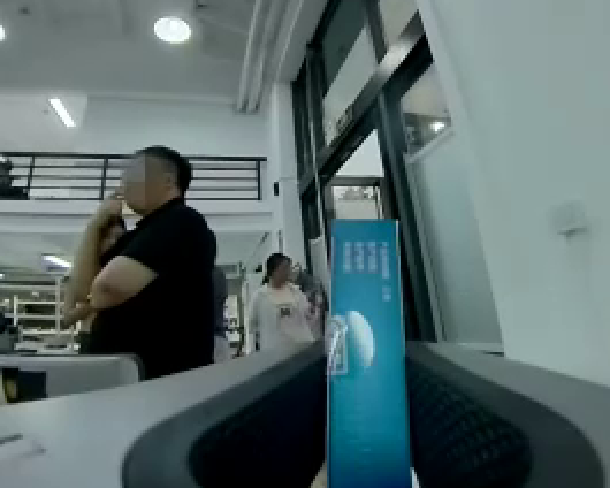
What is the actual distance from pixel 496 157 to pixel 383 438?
4.096 feet

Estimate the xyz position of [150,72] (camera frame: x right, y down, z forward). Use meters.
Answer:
(-2.893, -2.962, 5.636)

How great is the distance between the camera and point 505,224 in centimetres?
108.6

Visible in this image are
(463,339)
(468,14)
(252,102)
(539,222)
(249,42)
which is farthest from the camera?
(252,102)

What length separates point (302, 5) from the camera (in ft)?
12.268

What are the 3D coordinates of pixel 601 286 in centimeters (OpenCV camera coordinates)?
(79.1, 15.3, 74.7)

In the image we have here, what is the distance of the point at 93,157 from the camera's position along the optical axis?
5.521 meters

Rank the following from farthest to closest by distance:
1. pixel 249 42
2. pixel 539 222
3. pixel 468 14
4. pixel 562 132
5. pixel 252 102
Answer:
pixel 252 102 → pixel 249 42 → pixel 468 14 → pixel 539 222 → pixel 562 132

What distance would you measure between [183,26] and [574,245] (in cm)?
576.5

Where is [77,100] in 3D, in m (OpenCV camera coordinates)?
(-4.278, -2.420, 5.576)

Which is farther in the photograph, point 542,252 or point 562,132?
point 542,252

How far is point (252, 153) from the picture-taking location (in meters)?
6.071

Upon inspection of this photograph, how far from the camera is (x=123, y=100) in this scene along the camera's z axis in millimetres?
5799

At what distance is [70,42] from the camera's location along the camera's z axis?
16.785ft

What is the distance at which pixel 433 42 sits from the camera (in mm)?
1317

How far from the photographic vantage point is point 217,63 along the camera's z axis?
237.48 inches

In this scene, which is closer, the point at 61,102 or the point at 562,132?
the point at 562,132

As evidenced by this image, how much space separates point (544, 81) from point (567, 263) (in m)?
0.573

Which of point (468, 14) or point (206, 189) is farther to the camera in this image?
point (206, 189)

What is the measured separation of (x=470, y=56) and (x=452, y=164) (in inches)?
31.82

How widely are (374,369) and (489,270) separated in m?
1.262

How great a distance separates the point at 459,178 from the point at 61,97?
6762 mm

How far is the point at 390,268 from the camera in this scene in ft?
0.336
